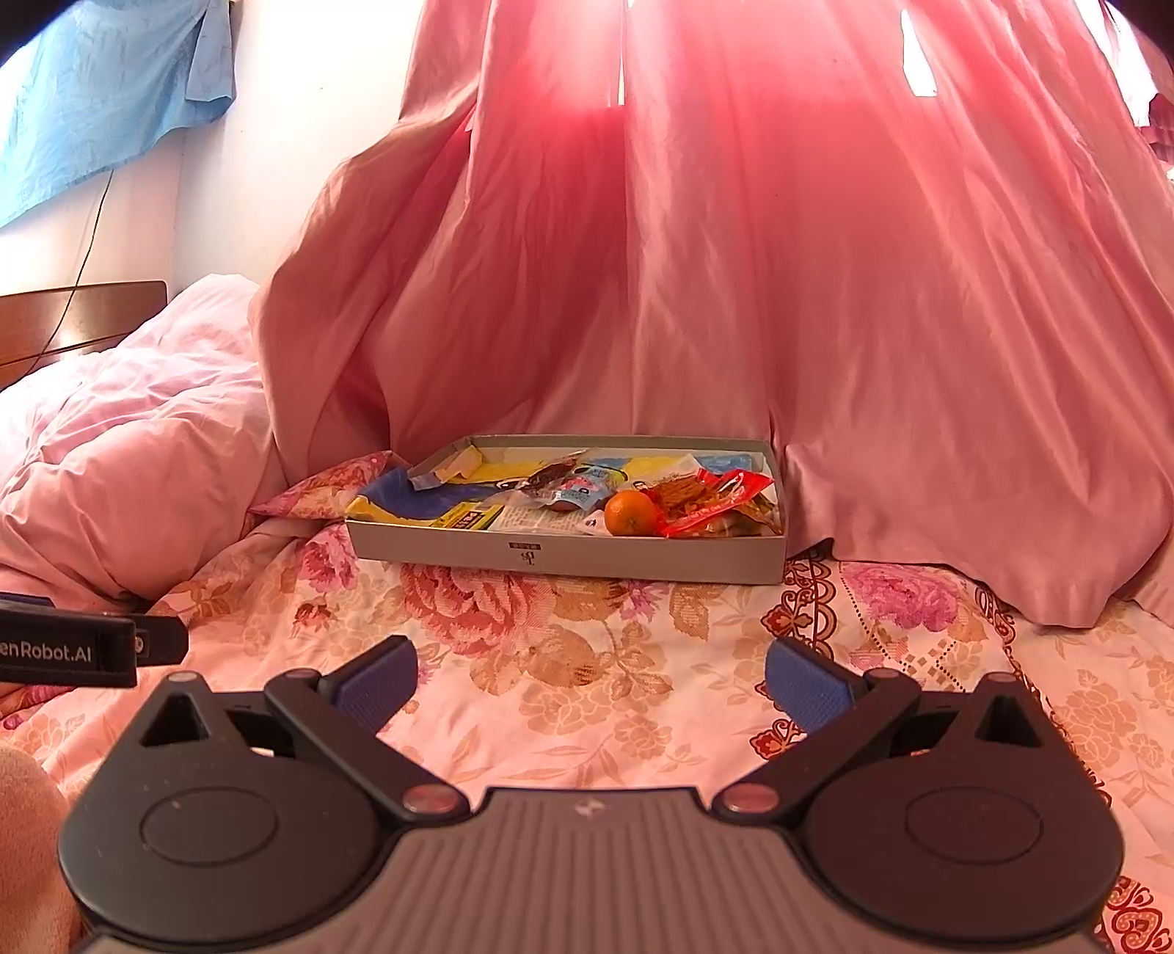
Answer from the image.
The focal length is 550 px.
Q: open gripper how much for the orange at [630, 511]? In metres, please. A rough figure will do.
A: around 0.04 meters
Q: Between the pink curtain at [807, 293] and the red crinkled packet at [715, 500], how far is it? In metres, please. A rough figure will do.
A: around 0.34 meters
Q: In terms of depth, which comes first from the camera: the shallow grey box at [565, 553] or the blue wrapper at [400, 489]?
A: the shallow grey box
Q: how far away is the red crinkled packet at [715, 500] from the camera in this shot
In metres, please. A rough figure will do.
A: around 0.38 meters
